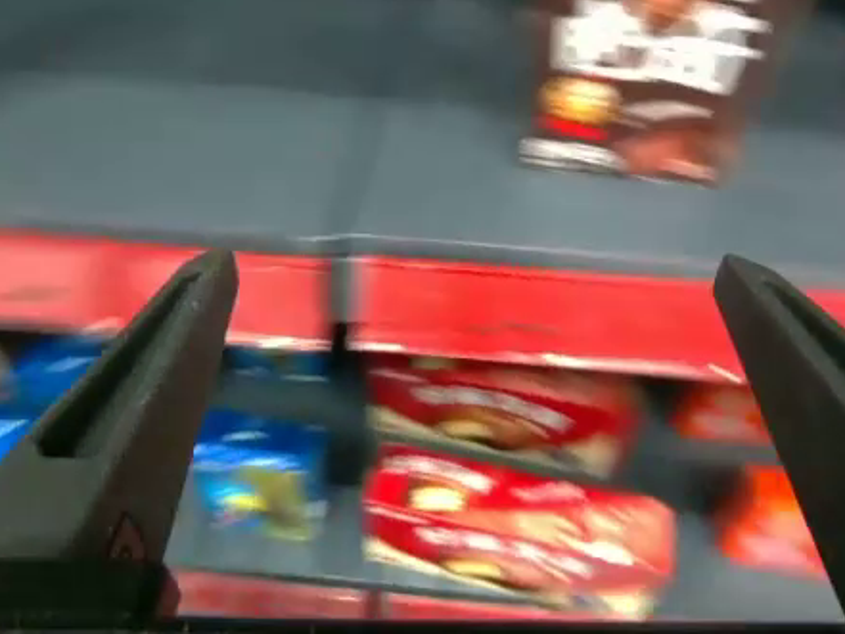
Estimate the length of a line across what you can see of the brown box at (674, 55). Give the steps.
True size ≈ 9.2 cm
Edges: (542, 44), (771, 64)
Size in pixels = √((771 − 542)² + (64 − 44)²) = 230 px
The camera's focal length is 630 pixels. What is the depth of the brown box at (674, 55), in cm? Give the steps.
Distance from the camera = focal length × true size ÷ size in pixels = 630 × 9.2 ÷ 230 = 25.2 cm
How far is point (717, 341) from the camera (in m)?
0.266
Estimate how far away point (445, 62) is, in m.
0.379
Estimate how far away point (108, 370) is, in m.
0.088
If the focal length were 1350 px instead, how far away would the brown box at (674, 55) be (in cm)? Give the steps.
Distance from the camera = focal length × true size ÷ size in pixels = 1350 × 9.2 ÷ 230 = 54.0 cm
